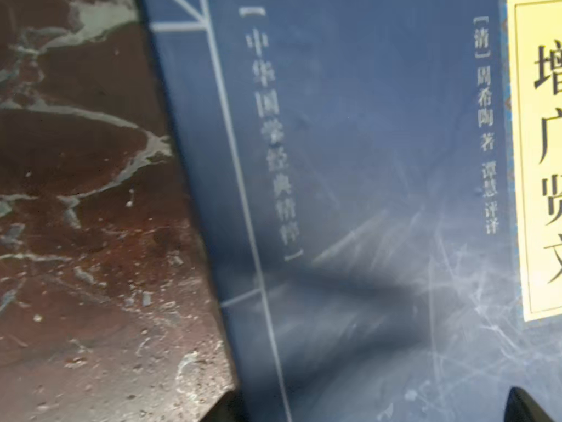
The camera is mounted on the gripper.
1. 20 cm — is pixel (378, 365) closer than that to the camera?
yes
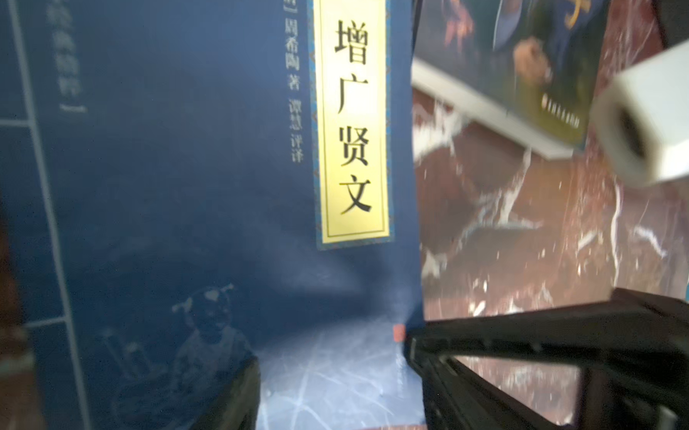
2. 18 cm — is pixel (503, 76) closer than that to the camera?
yes
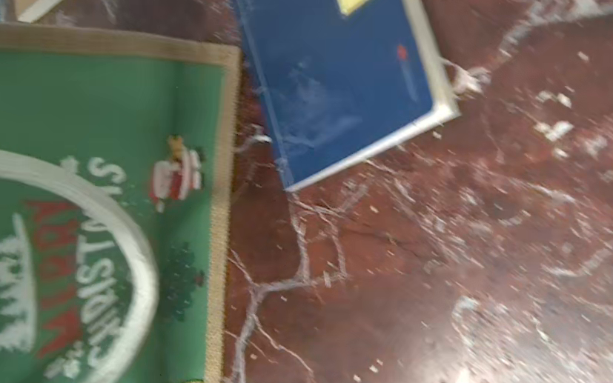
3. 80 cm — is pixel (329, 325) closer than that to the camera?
yes
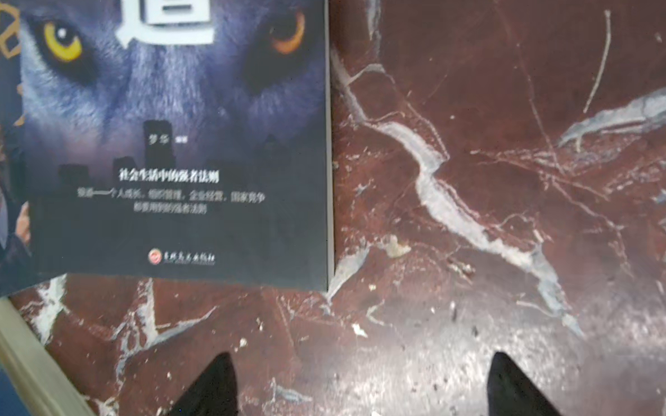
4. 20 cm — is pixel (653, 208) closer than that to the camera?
yes
